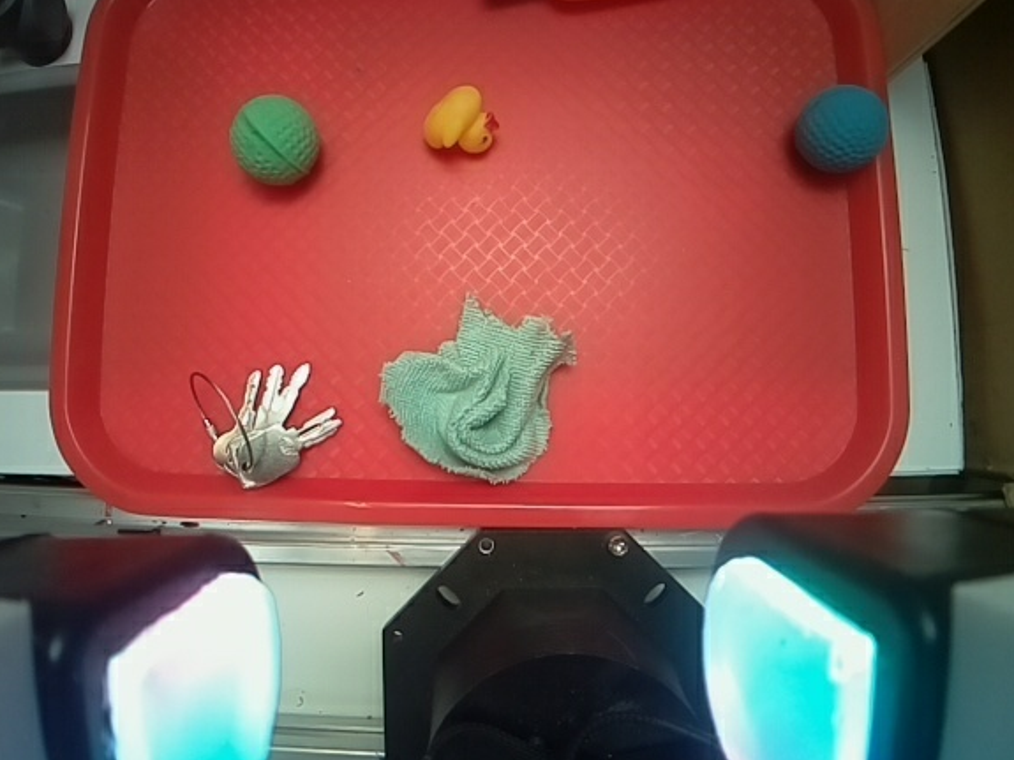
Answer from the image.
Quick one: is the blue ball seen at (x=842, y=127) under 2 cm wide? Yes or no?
No
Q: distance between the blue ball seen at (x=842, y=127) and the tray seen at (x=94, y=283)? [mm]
About 365 mm
